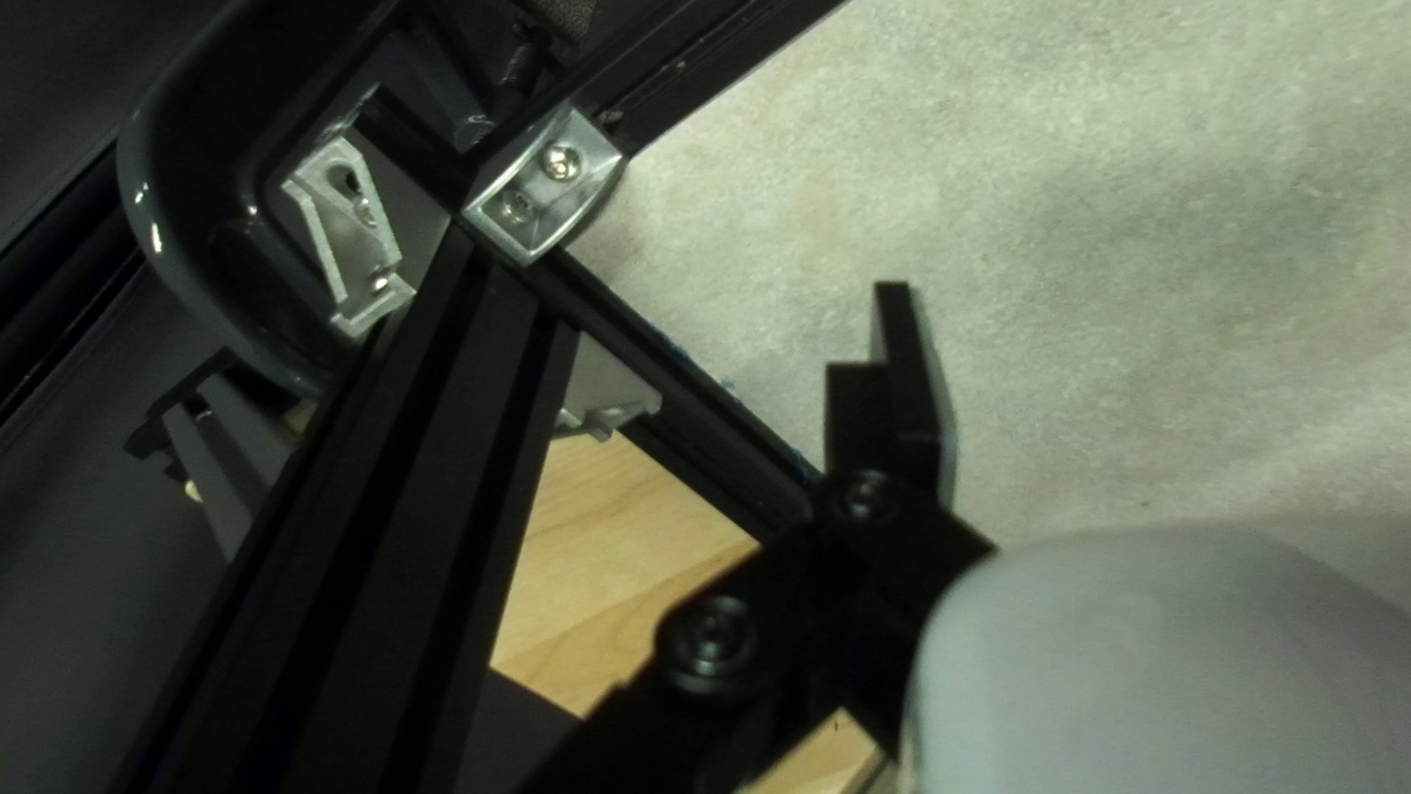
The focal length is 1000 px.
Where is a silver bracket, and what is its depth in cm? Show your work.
Position in the image: (545, 181)
Edge pixels: (487, 238), (597, 128)
Apparent size = √((597 - 487)² + (238 - 128)²) = 156 px
Actual size ≈ 3.5 cm
Distance = focal length × actual size / apparent size = 1000 × 3.5 / 156 = 22.4 cm
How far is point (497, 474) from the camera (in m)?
0.192
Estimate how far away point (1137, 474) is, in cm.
30.0
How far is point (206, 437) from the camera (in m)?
0.235
